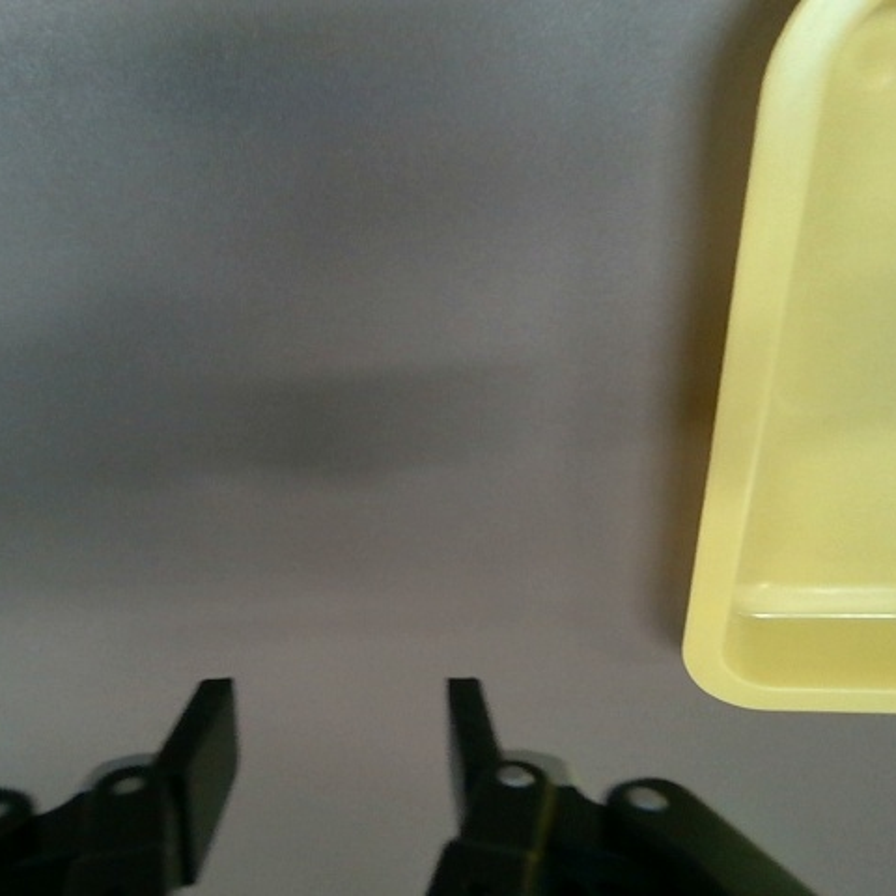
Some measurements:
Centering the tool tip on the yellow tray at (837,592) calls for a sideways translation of 19 centimeters right.
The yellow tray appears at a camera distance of 29 centimeters.
